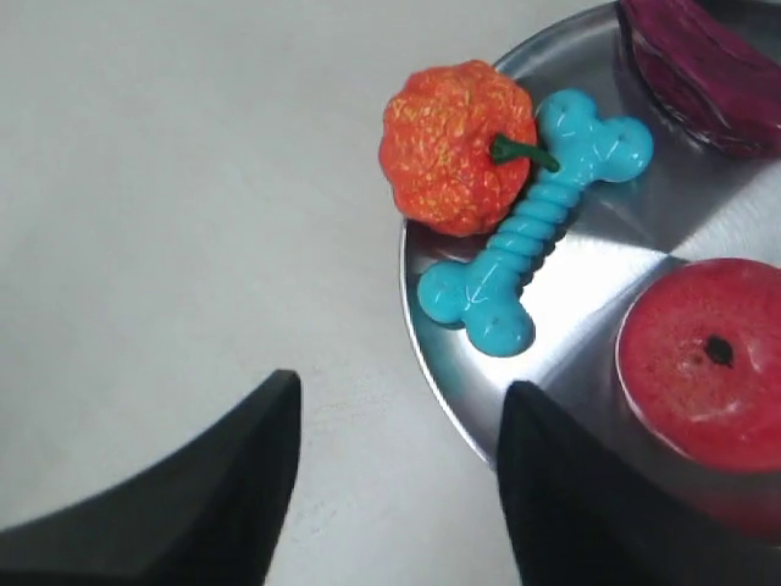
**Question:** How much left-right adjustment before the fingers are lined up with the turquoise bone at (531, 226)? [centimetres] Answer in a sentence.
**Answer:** Measured left/right from the fingertips, the turquoise bone at (531, 226) sits 6.4 cm to the right.

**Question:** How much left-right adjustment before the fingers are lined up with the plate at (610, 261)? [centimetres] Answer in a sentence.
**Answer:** Measured left/right from the fingertips, the plate at (610, 261) sits 10.5 cm to the right.

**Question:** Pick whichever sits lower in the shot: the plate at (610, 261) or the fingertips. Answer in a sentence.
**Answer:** In the shot, the fingertips appear lower than the plate at (610, 261).

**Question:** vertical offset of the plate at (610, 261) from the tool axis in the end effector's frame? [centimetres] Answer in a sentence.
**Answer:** The up/down move of the end effector in its own frame that lines it up with the plate at (610, 261) is 2.3 cm down.

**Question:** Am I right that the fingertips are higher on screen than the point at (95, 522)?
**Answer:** Yes.

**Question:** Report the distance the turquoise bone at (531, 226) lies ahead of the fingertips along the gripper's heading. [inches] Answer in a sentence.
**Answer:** Ignoring sideways offset, the turquoise bone at (531, 226) is ahead of the fingertips along the gripper's pointing direction by 6.3 in.

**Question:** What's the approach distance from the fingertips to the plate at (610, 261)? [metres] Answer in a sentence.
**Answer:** To be level with the plate at (610, 261), the gripper must still advance 0.168 m.

